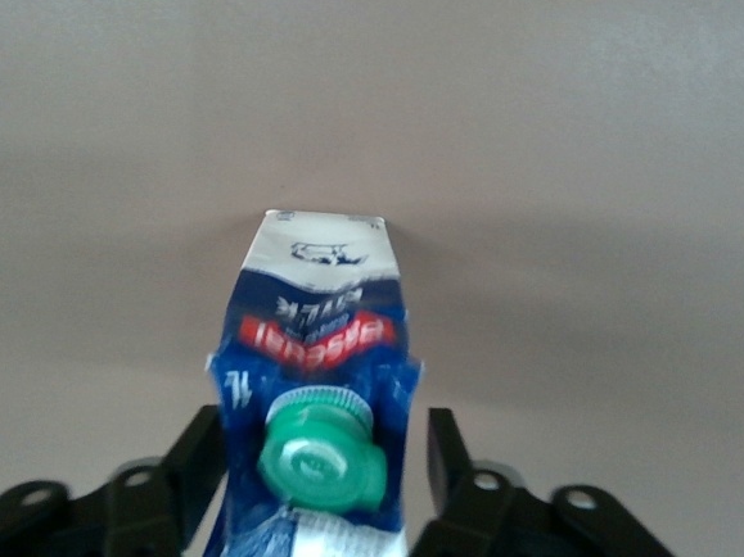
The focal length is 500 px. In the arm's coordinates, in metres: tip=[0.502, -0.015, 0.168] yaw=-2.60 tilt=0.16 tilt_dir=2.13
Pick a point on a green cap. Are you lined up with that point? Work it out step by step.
Green cap: at (321, 453)
Going straight down, the gripper lands at: (330, 431)
Offset right in the image ≈ 0.000 m
Offset up in the image ≈ 0.015 m, after correcting for the viewing angle (in raw pixels, the point is below the landing spot)
Image right, in the arm's axes = (cos(yaw), sin(yaw)) = (cos(-2.60), sin(-2.60)) = (-0.857, -0.516)
Image up, in the arm's axes = (-sin(yaw), cos(yaw)) = (0.516, -0.857)
Move = offset right · image right + offset up · image up = 0.000 · (-0.857, -0.516) + 0.015 · (0.516, -0.857) = (0.008, -0.013) m
Goal = tip + move = (0.502, -0.015) + (0.008, -0.013) = (0.510, -0.028) m
Distance to move = √(0.008² + (-0.013)²) = 0.015 m
Lined up (within 0.02 m)? 0.015 < 0.02, so yes
